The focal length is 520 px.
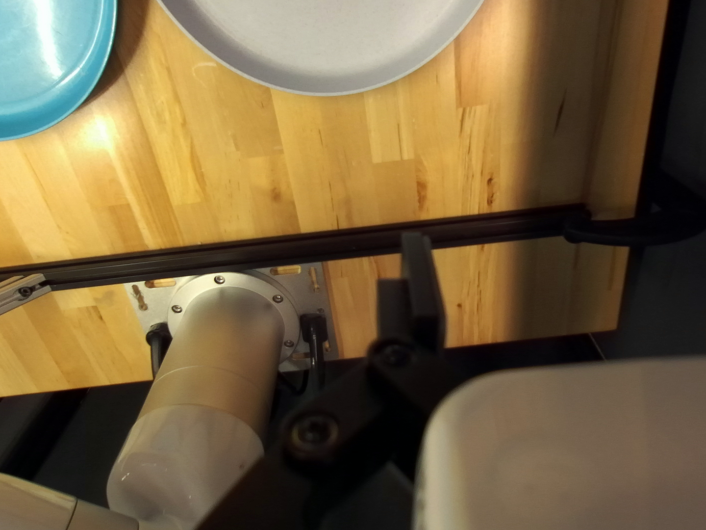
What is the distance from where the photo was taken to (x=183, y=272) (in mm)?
474

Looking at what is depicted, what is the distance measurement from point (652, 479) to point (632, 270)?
0.50 meters

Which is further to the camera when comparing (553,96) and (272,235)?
(272,235)

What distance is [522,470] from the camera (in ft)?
0.21

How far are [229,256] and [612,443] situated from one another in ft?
1.42

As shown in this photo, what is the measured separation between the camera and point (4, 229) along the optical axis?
0.47 metres

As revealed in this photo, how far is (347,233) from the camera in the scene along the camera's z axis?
1.530 ft

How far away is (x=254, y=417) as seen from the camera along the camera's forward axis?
376 mm

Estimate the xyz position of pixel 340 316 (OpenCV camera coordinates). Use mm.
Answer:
(-12, 51, 516)

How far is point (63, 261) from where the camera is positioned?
1.587 ft

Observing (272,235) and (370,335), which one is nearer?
(272,235)

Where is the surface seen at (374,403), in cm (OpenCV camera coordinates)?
(0.4, 2.6, 9.9)

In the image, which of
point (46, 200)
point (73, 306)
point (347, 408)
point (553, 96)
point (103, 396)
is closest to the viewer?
point (347, 408)

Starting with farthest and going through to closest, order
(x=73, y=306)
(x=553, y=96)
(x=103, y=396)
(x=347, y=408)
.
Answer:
(x=103, y=396), (x=73, y=306), (x=553, y=96), (x=347, y=408)

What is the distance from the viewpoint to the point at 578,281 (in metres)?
0.50

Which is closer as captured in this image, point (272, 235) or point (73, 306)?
point (272, 235)

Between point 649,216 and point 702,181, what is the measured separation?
114 millimetres

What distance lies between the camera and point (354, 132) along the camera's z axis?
0.42 meters

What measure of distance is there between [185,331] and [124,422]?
421mm

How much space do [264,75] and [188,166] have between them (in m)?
0.11

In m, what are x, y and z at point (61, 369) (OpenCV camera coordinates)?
(-0.307, 0.110, 0.554)

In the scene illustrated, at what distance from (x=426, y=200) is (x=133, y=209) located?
0.838 ft

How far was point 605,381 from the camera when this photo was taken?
0.07 m
